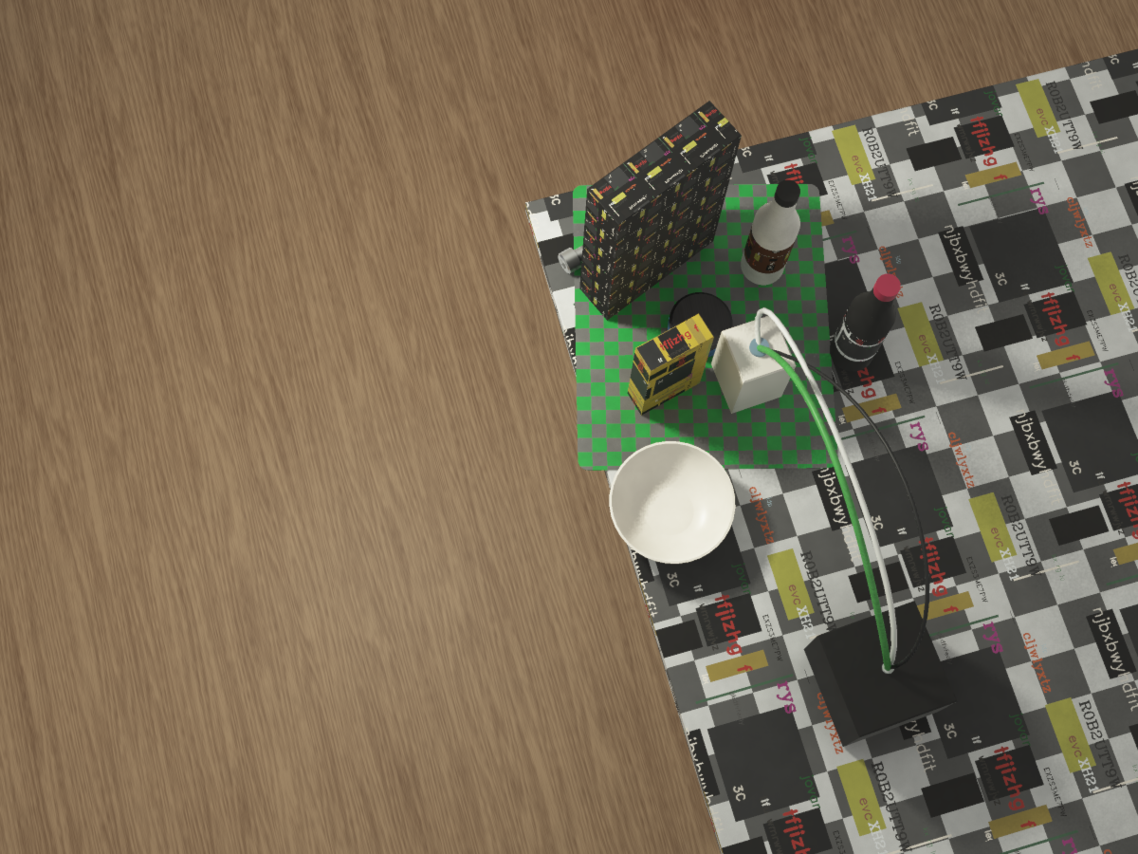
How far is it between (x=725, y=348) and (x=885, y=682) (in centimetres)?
46.0

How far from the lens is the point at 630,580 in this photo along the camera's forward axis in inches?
116.48

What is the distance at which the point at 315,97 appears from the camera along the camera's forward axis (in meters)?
3.244

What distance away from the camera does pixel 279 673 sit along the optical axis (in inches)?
113.87

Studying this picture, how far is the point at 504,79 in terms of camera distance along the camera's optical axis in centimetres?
326.7

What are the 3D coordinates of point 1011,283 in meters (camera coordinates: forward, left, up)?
(2.175, -0.609, 0.198)

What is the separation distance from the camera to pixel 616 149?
3.224 m

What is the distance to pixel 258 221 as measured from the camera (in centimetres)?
315.9

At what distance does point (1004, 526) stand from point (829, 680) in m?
0.340

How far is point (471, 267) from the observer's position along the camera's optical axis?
3.140 m

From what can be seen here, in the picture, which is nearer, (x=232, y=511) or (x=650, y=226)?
(x=650, y=226)

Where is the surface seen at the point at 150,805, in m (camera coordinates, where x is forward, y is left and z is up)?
(2.817, 0.747, -0.674)

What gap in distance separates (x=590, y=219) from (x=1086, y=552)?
784 mm

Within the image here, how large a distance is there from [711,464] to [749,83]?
4.796 feet

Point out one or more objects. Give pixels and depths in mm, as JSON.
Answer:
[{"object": "box", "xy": [656, 210], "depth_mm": 1899}]

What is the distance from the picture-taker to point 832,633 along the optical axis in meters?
1.914

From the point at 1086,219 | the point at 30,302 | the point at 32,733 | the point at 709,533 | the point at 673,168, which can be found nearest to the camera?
the point at 673,168

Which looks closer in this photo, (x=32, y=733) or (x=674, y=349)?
(x=674, y=349)
